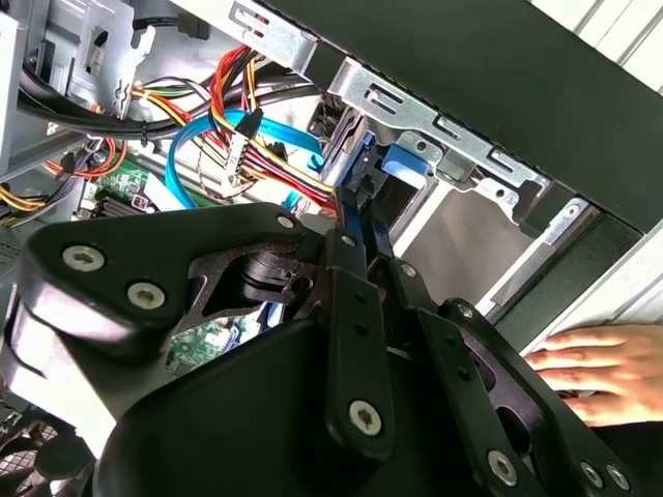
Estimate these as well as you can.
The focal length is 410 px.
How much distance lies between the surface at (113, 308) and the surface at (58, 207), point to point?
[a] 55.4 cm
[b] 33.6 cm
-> [b] 33.6 cm
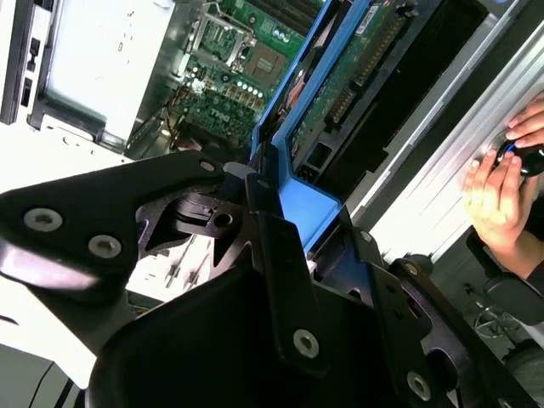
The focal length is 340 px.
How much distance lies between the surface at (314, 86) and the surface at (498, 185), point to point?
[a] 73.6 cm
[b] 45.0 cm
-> [b] 45.0 cm
